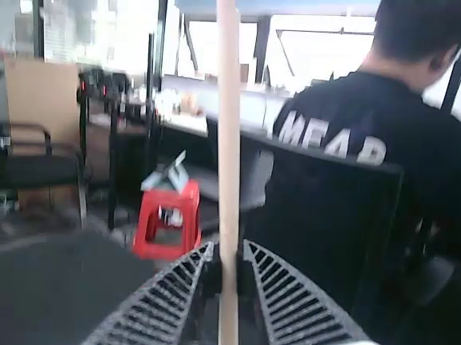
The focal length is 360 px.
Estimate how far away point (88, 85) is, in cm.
144.8
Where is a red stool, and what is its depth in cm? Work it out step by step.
Location: (156, 198)
Edge pixels: (167, 190), (167, 260)
Apparent size = 260 - 190 = 70 px
Actual size: about 25.2 cm
Distance = focal length * actual size / apparent size = 360 * 25.2 / 70 = 129.6 cm
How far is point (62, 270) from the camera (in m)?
0.492
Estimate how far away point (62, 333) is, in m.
0.393
